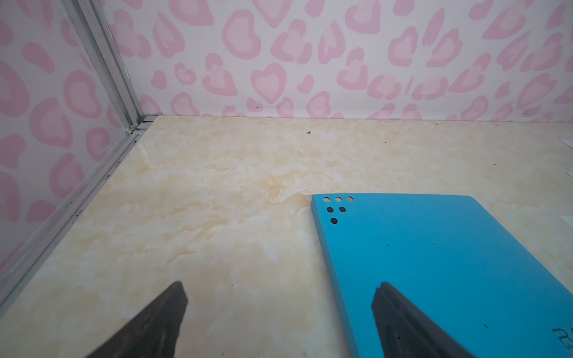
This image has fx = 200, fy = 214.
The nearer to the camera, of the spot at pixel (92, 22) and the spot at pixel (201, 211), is the spot at pixel (201, 211).
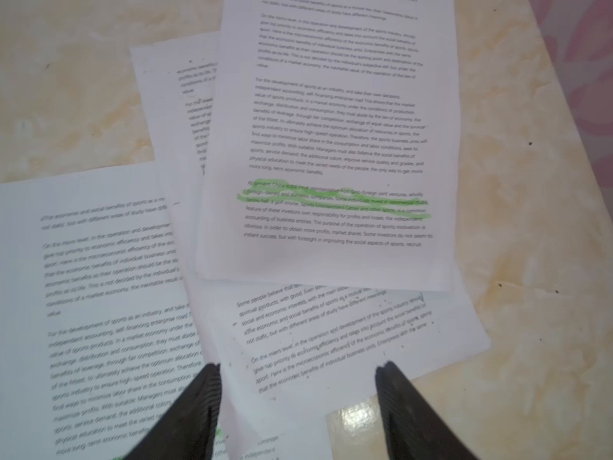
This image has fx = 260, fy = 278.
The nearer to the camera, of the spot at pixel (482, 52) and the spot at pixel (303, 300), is the spot at pixel (303, 300).
